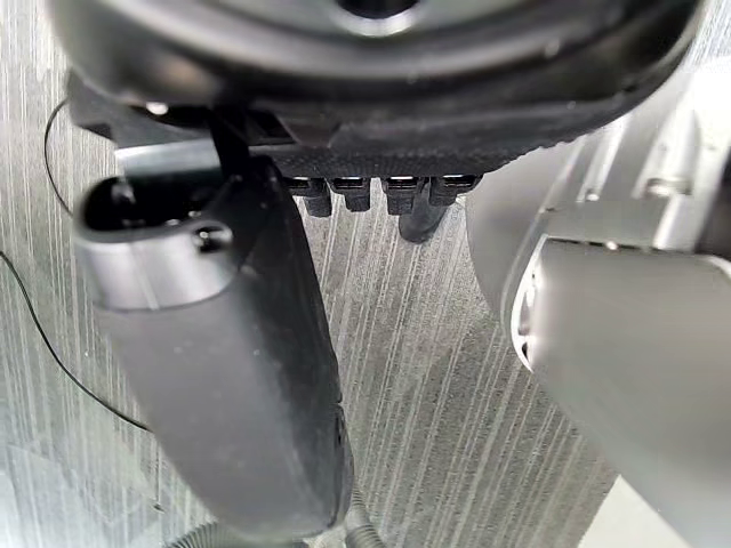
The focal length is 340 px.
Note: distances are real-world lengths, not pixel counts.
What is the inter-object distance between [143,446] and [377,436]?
0.57 metres

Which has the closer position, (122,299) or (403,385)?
(122,299)

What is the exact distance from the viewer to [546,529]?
708mm

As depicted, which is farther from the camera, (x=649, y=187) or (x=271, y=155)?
(x=649, y=187)

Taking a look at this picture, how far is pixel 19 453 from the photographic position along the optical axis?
90.4cm

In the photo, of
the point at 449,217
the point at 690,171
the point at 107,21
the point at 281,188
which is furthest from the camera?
the point at 449,217

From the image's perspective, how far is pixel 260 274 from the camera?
0.05 meters

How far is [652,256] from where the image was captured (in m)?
0.13

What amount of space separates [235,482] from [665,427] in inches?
5.06

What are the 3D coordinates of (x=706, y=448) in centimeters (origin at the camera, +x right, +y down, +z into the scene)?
(9.7, 4.9, 9.8)

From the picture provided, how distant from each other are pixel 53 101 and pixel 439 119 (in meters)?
0.91

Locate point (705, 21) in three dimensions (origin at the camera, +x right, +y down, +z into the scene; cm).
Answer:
(47.3, -36.4, 46.5)

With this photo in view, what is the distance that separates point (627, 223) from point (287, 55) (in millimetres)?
165

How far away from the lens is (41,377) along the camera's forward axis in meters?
0.82

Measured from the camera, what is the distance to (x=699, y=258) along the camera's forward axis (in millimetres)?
118

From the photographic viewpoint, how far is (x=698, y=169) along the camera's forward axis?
0.14m

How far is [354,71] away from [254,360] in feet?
0.14

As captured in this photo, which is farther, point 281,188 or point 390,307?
point 390,307

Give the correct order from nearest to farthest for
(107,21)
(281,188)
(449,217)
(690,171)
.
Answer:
(107,21), (281,188), (690,171), (449,217)

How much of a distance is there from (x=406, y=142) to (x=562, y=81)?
0.93 inches

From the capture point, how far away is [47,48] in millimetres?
621

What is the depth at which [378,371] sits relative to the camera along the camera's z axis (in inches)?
26.82

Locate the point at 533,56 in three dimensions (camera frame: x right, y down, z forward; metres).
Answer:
(0.020, -0.027, 0.042)
